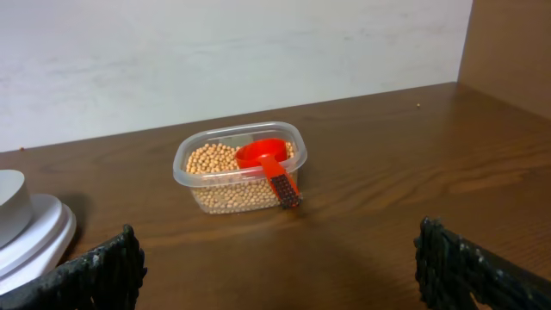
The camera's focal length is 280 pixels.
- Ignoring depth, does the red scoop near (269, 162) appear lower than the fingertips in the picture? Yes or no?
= No
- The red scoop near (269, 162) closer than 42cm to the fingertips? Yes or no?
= Yes
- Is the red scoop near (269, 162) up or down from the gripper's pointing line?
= Down
